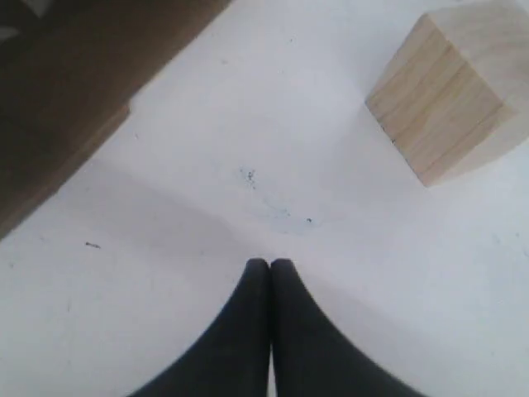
What up/down adjustment of the end effector, in its own frame, centers it on the cube?
=> In end-effector coordinates, the vertical delta from the gripper's pointing axis to the cube is 4.8 cm up.
How much more forward travel do the fingers need to be level with the cube?
=> The approach depth from the fingertips to the cube is about 7.2 cm.
Would you need to slide right to line up with the cube?
=> yes
